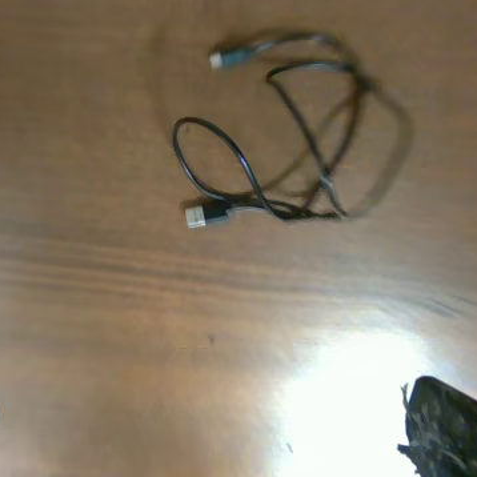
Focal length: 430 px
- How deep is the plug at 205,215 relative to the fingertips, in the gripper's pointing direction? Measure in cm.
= 20.7
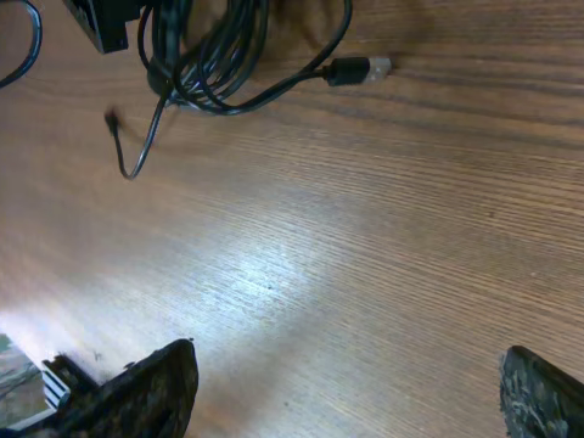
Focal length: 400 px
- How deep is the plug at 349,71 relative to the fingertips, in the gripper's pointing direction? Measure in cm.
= 12.1
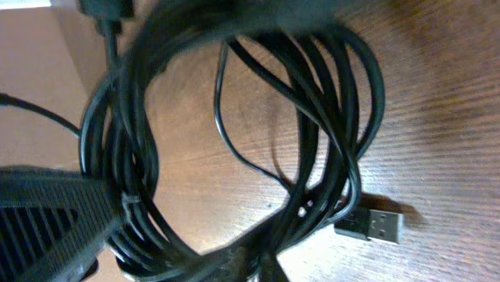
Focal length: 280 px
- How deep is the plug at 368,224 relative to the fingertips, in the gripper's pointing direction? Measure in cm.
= 3.0
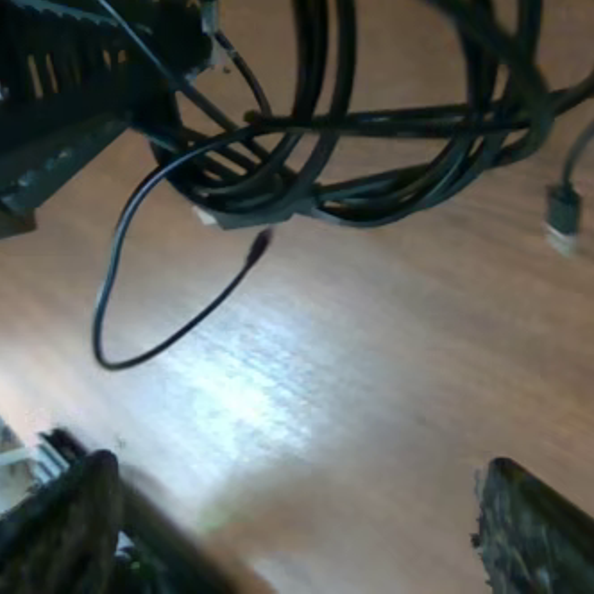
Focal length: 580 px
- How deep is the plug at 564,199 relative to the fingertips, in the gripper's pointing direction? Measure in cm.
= 18.2
